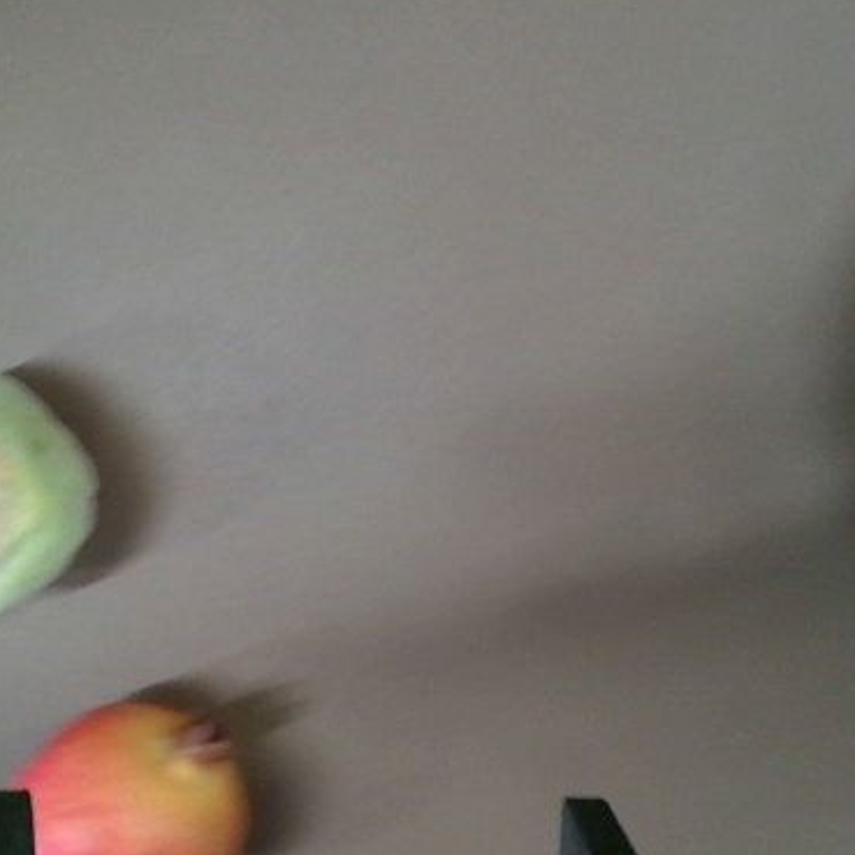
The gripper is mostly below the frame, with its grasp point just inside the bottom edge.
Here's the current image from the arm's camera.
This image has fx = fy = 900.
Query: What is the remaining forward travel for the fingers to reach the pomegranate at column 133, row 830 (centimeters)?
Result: 9.6
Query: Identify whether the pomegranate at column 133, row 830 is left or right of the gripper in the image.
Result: left
